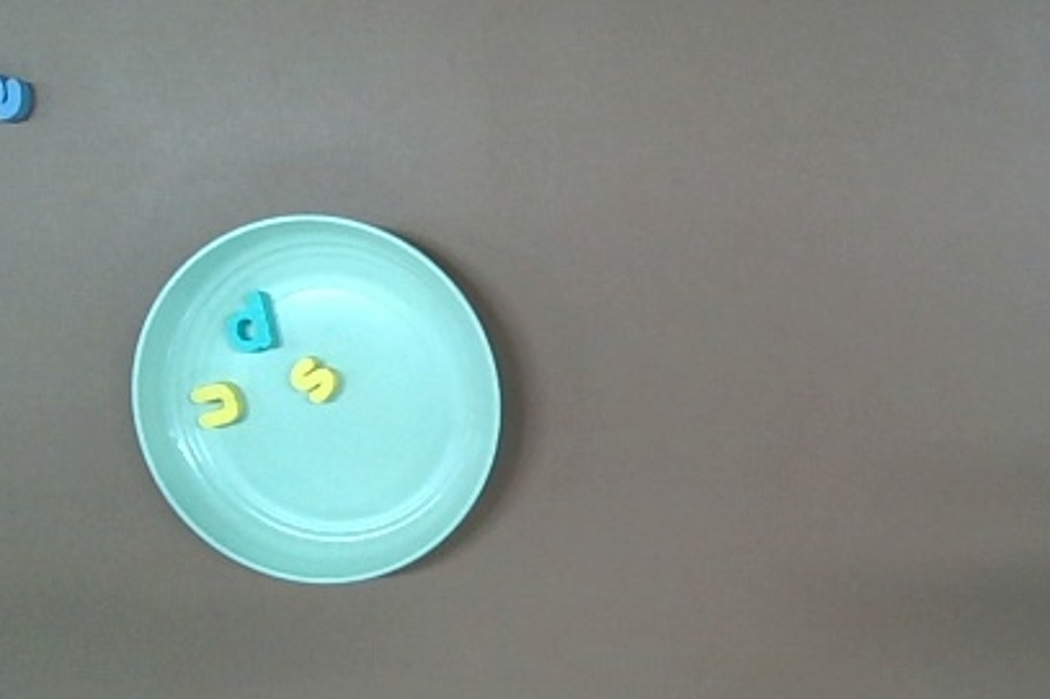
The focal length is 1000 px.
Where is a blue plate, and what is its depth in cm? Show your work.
Location: (341, 488)
Endpoints: (132, 399), (499, 399)
Apparent size = 499 - 132 = 367 px
Actual size ~ 19.8 cm
Distance from the camera = focal length * actual size / apparent size = 1000 * 19.8 / 367 = 54.0 cm
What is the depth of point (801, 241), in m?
0.54
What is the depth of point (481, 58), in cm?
53.1
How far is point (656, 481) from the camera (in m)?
0.56
